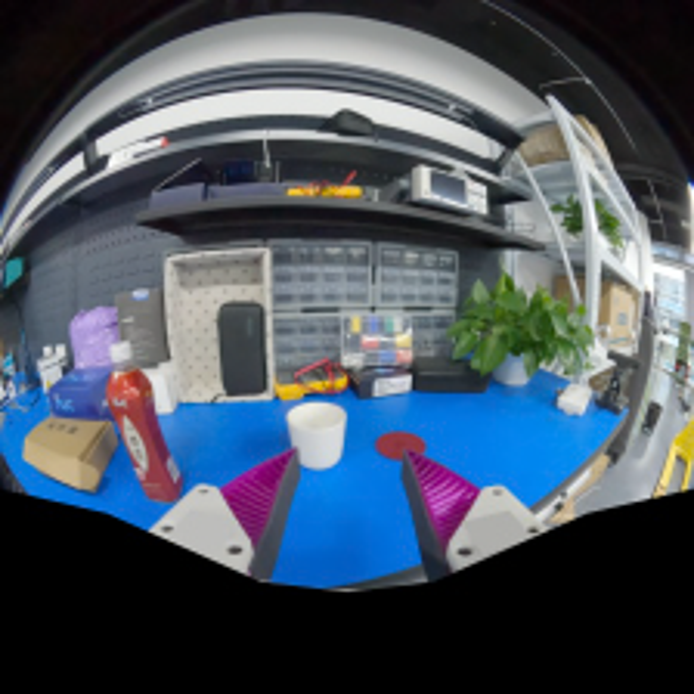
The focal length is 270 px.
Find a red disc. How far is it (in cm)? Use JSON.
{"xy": [395, 444], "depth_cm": 45.5}
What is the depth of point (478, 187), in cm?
53.2
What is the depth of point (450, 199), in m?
0.521
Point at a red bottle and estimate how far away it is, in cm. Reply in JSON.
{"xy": [128, 391], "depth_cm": 22.3}
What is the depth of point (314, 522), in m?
0.281
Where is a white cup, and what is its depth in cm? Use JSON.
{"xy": [323, 432], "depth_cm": 35.2}
